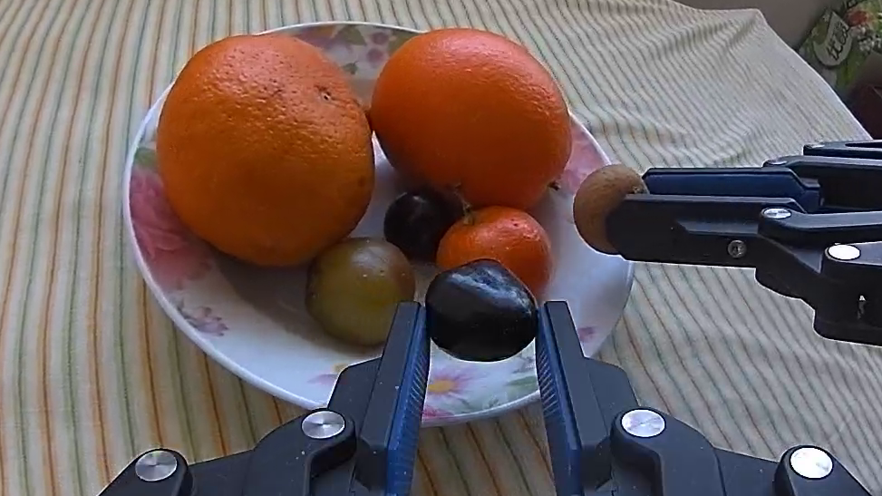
(1) The dark plum doesn't move. Which way, right or left, does the plate near (240,315) need to travel in the image to reach it?
Solution: Right.
(2) is the dark plum less than 4 cm across
Solution: Yes.
